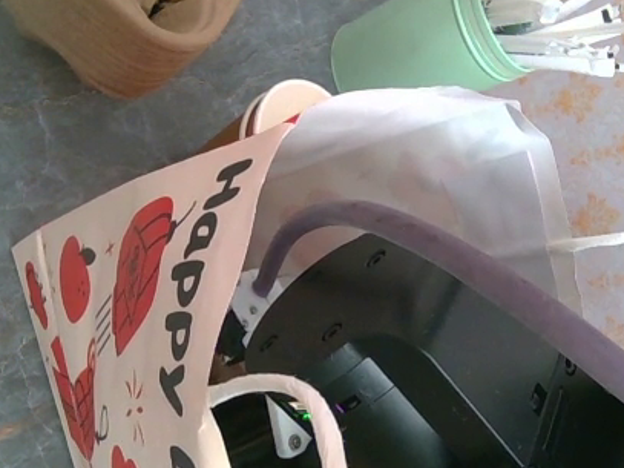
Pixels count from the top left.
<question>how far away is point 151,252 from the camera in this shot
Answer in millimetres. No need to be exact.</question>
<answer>About 187 millimetres</answer>
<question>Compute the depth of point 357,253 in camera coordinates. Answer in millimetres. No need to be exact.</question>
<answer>About 174 millimetres</answer>
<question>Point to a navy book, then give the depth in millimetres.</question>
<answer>Navy book not visible</answer>
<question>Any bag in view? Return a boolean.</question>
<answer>True</answer>
